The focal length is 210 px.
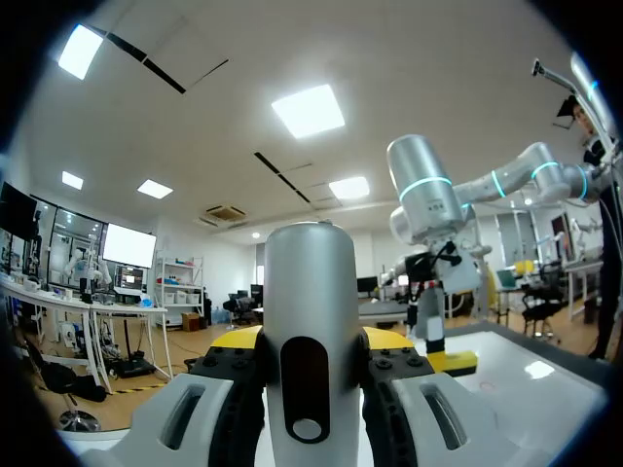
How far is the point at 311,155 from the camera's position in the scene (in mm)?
2577

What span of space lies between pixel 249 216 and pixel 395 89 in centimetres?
391.0

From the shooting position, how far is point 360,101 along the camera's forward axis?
1699 millimetres

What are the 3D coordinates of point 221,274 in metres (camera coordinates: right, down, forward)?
(-2.631, 0.947, 5.241)

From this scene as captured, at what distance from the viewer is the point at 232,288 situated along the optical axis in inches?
214.58

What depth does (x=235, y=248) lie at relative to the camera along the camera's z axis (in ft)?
19.074

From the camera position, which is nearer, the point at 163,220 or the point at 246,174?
the point at 246,174

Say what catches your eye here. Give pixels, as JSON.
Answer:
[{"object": "probe", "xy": [311, 360]}]

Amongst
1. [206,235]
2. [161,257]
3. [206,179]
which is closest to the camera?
[206,179]

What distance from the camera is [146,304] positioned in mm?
1304

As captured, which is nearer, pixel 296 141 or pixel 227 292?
pixel 296 141

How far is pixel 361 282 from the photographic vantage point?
187.35 inches

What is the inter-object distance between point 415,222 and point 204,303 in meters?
5.278

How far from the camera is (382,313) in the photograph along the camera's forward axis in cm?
150.9

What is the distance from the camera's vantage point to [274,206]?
4.101 m

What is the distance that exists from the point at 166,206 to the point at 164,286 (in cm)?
169.4

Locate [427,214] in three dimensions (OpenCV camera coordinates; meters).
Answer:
(0.163, -0.038, 0.270)

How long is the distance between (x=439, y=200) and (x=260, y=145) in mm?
2484
